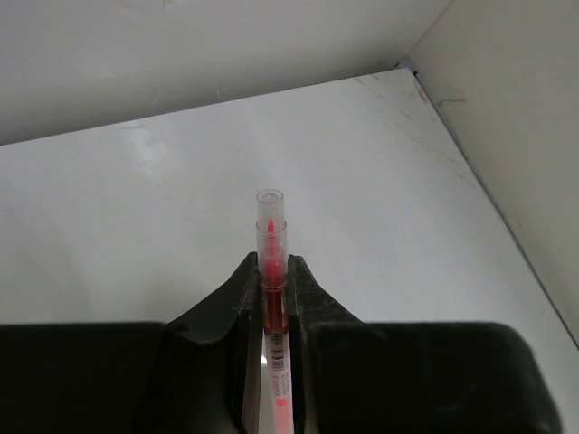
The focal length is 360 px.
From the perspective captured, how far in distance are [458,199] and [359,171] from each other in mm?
174

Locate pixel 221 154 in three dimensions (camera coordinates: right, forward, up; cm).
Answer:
(-7.7, 38.4, 7.4)

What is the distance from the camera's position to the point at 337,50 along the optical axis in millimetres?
484

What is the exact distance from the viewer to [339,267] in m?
0.400

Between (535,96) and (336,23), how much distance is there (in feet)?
0.959

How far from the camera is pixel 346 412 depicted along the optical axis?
0.029 meters

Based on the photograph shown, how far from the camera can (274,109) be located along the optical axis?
1.430ft

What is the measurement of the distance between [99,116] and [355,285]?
32.3cm

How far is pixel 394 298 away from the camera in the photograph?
41.7 cm

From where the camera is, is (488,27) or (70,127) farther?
(488,27)

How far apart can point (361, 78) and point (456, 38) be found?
165 mm

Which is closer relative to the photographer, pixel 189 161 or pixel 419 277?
pixel 189 161

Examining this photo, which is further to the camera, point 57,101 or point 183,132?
point 183,132

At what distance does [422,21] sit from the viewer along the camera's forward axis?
1.759 ft

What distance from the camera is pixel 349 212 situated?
0.431m

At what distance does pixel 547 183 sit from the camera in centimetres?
50.4

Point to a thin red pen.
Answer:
(270,245)

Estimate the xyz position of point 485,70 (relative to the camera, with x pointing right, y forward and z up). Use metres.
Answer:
(0.287, 0.521, 0.226)
